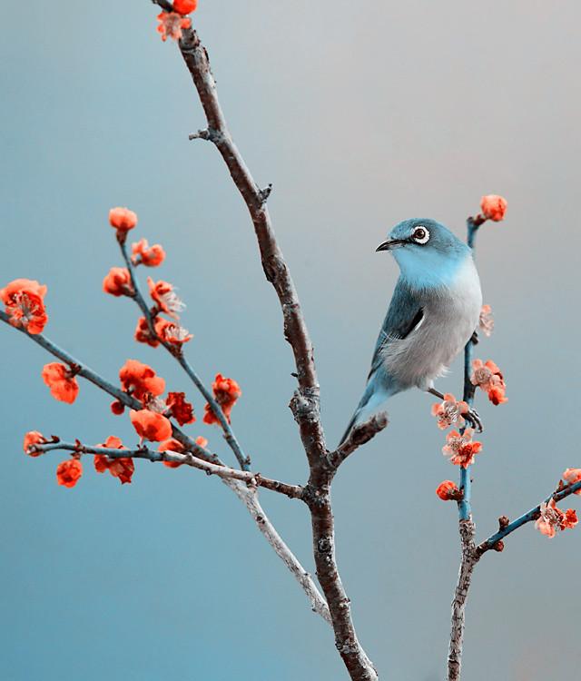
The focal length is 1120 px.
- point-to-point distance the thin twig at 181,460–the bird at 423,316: 0.178 m.
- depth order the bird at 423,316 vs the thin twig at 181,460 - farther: The bird.
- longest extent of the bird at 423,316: 0.112 m.
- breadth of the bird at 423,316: 0.042 m.
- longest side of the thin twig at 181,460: 0.098 m.
